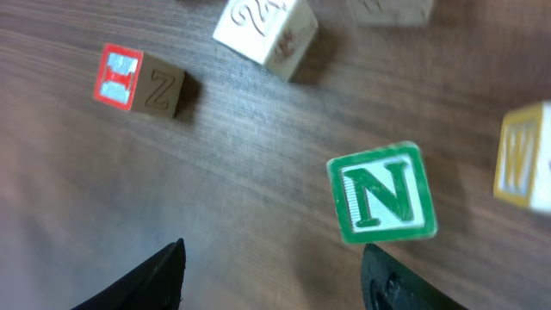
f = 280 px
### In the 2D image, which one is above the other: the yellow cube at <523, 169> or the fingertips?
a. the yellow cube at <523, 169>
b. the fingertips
a

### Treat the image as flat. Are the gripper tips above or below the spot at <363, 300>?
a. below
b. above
b

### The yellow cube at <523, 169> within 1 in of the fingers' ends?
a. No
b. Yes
a

